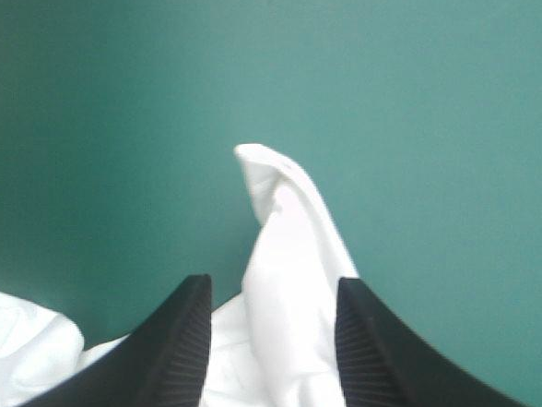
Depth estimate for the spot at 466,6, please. I'd estimate 245 mm.
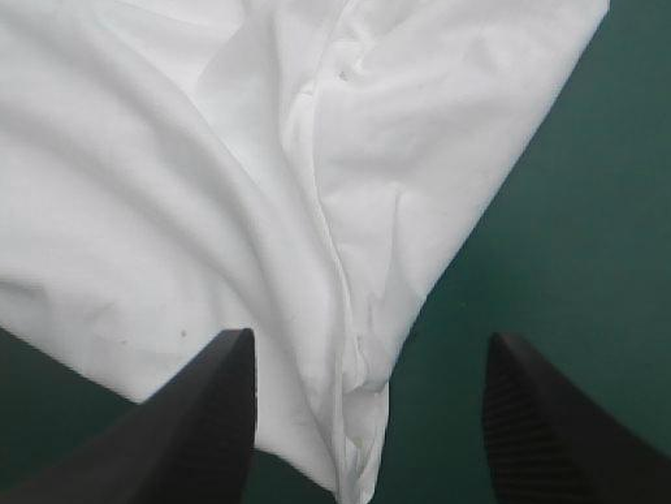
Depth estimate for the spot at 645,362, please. I'd estimate 280 mm.
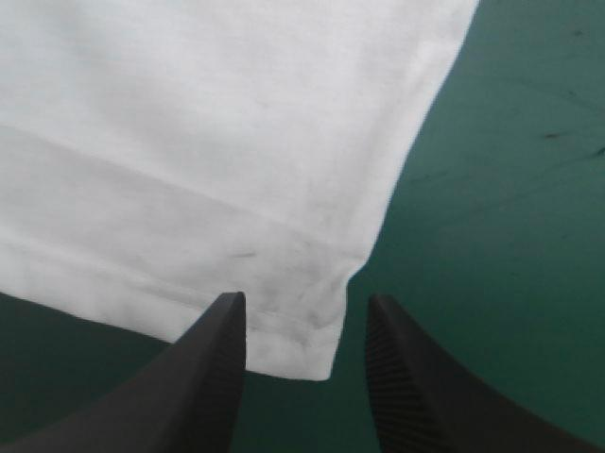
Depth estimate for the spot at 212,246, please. I'd estimate 163 mm.
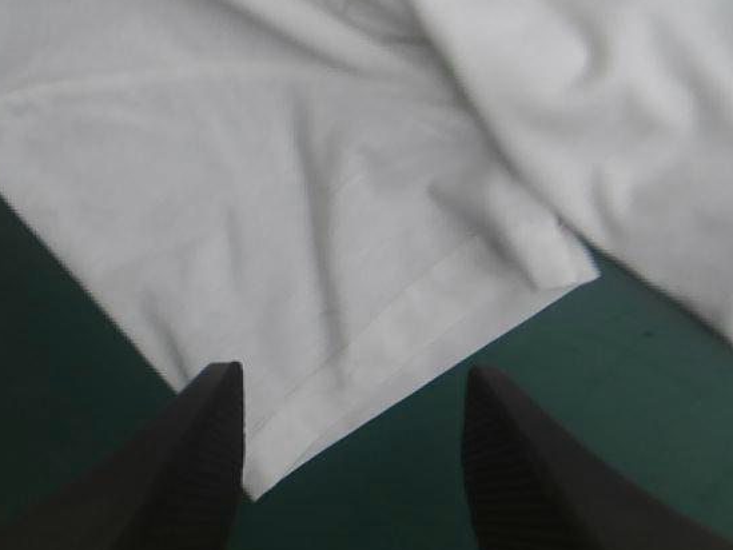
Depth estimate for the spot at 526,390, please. I'd estimate 262 mm.
